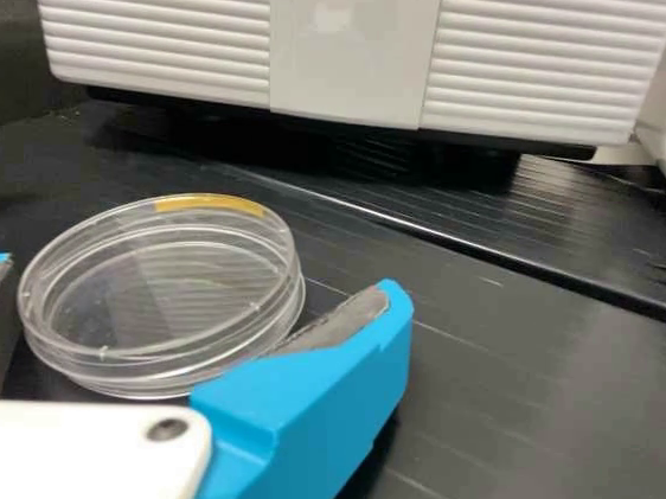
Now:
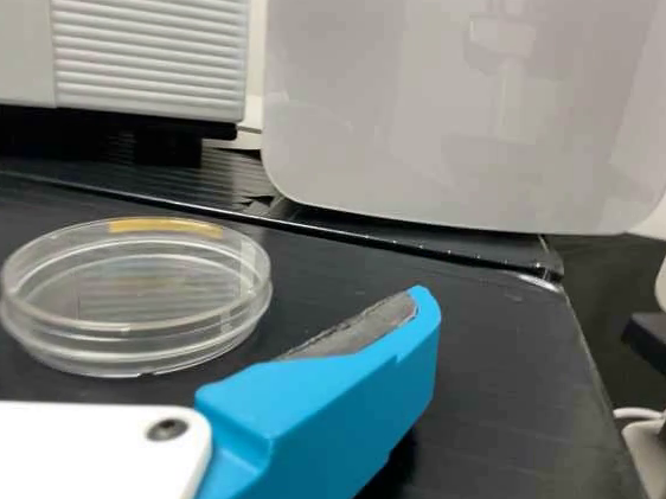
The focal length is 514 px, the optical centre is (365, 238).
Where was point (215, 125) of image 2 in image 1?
[573, 150]
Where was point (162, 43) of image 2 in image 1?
[556, 58]
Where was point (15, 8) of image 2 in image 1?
[403, 17]
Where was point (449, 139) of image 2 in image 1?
out of view
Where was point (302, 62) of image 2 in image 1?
out of view
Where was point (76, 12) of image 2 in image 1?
[468, 21]
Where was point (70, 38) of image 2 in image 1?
[453, 53]
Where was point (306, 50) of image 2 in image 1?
out of view
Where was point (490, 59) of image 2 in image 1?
out of view
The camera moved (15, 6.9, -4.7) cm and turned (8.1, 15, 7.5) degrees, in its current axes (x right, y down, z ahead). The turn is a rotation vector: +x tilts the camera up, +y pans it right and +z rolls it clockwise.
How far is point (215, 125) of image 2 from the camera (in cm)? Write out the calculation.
In image 1: (573, 150)
Lens distortion: small
Without the rotation = (573, 150) rotated by (-8.1, -15, -7.5) degrees = (419, 211)
Parallax in x = 419 − 215 = 204 px
Pixels from centre = 419 − 365 = 54 px
Depth = (focal length × move right − pixels from centre × move ahead) / parallax = (514 × 15 − 54 × (-4.7)) / 204 = (7710 − (-253.8)) / 204 = 7963.8 / 204 = 39.0 cm
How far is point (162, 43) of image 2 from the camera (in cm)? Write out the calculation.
In image 1: (556, 58)
Lens distortion: small
Without the rotation = (556, 58) rotated by (-8.1, -15, -7.5) degrees = (391, 131)
Parallax in x = 391 − 162 = 229 px
Pixels from centre = 391 − 365 = 26 px
Depth = (focal length × move right − pixels from centre × move ahead) / parallax = (514 × 15 − 26 × (-4.7)) / 229 = (7710 − (-122.2)) / 229 = 7832.2 / 229 = 34.2 cm
